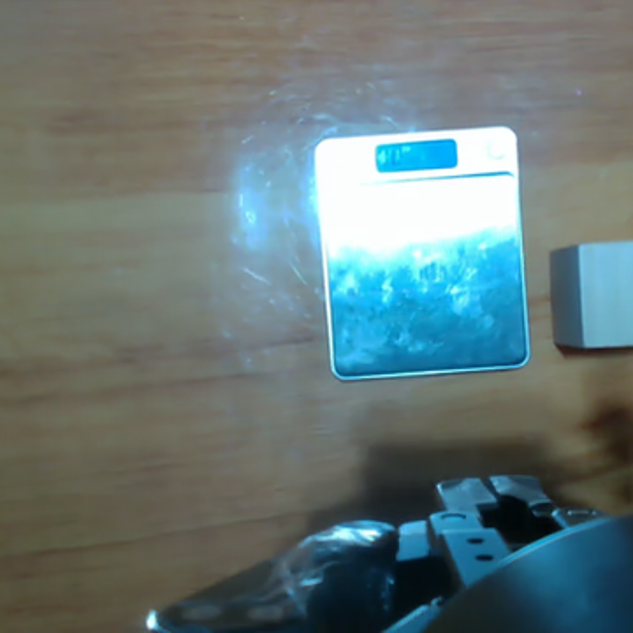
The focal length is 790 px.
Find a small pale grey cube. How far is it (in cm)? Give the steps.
Position in the image: (614, 278)
Endpoints: (614, 243), (620, 347)
Span in the image = √((620 - 614)² + (347 - 243)²) = 104 px
Real span ≈ 4.9 cm
Depth = focal length · real span / span in the image = 790 · 4.9 / 104 = 37.2 cm
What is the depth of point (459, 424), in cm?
43.1
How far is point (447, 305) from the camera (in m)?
0.42
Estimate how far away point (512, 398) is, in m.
0.43
